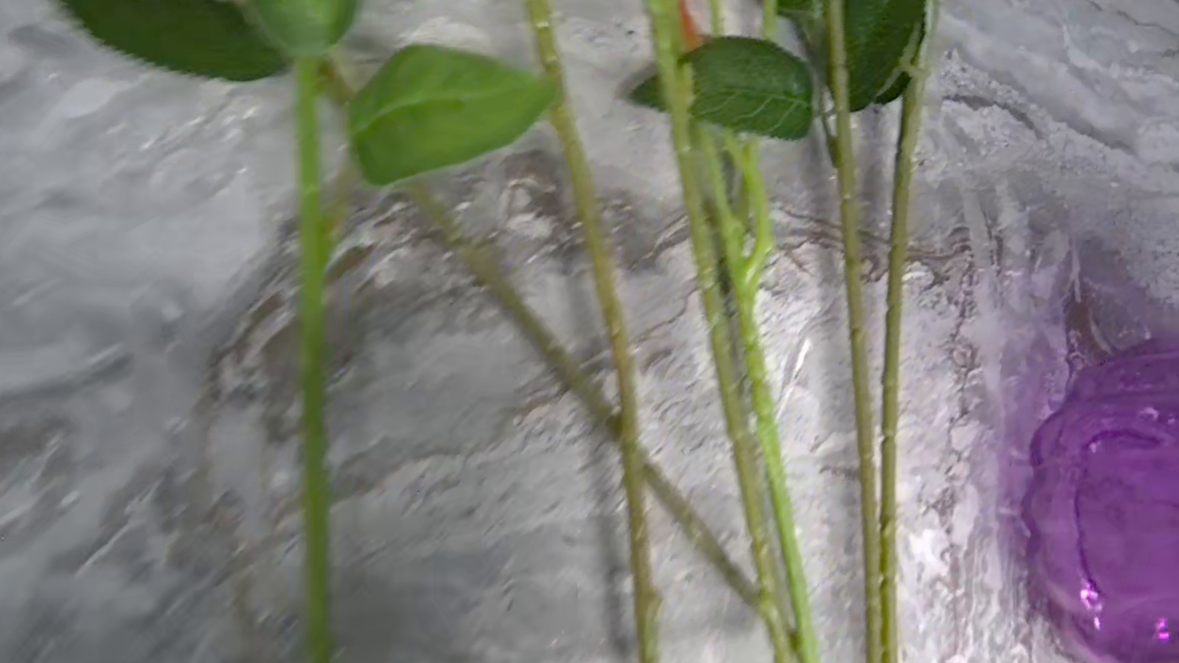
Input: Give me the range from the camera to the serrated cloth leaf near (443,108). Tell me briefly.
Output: The serrated cloth leaf near (443,108) is at a depth of 14.1 cm.
